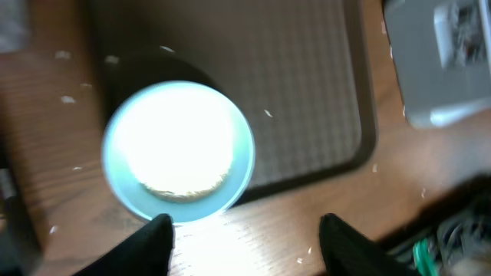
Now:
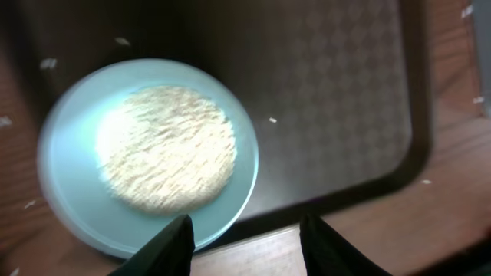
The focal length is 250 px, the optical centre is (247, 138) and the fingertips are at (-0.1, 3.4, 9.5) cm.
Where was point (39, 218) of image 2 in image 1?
[82, 181]
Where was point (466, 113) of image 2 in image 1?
[397, 123]
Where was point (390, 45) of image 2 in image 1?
[344, 69]
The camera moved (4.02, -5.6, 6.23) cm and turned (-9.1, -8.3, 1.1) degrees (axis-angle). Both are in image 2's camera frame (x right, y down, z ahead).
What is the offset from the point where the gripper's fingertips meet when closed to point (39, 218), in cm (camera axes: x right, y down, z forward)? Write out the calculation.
Match in image 1: (82, 181)
Lens distortion: small
Corrected for the turn = (82, 181) rotated by (9.1, 8.3, -1.1) degrees = (132, 142)
Parallax in x = 132 - 39 = 93 px
Pixels from centre = 132 - 247 = -115 px
Depth = (focal length × move right - pixels from centre × move ahead) / parallax = (250 × 4.02 - (-115) × 6.23) / 93 = (1005 - (-716.45)) / 93 = 1721.45 / 93 = 18.5 cm
Right of the camera ≈ -15.6 cm
Down from the camera ≈ 6.1 cm
From the fingertips = (right, down, depth) - fingertips = (-15.6, 6.1, 18.5) - (-0.1, 3.4, 9.5) = (-15.5, 2.7, 9.0) cm
Between the fingers? no
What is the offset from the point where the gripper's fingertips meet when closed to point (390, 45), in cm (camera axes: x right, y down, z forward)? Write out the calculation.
Match in image 1: (344, 69)
Lens distortion: small
Corrected for the turn = (344, 69) rotated by (9.1, 8.3, -1.1) degrees = (394, 14)
Parallax in y = 14 - 45 = -31 px
Pixels from centre = 14 - 138 = -124 px
Depth = (focal length × move down - pixels from centre × move ahead) / parallax = (250 × (-5.6) - (-124) × 6.23) / (-31) = (-1400 - (-772.52)) / (-31) = -627.48 / (-31) = 20.2 cm
Right of the camera ≈ 11.7 cm
Down from the camera ≈ -7.6 cm
From the fingertips = (right, down, depth) - fingertips = (11.7, -7.6, 20.2) - (-0.1, 3.4, 9.5) = (11.8, -11.0, 10.7) cm
Between the fingers? no
